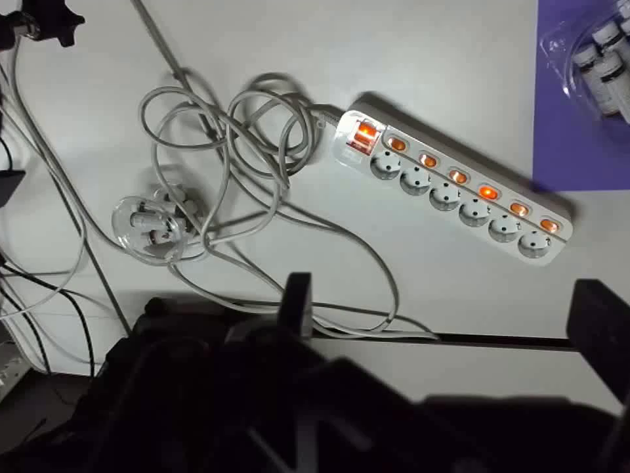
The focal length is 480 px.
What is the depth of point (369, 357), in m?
0.824
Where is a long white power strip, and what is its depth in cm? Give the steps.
Pixel: (500, 212)
Endpoints: (337, 125), (562, 248)
Apparent span = sqrt((562 - 337)^2 + (248 - 125)^2) = 256 px
Actual span ≈ 31.5 cm
Depth = focal length * actual span / apparent span = 480 * 31.5 / 256 = 59.1 cm
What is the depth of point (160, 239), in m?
0.747
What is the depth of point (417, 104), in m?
0.590
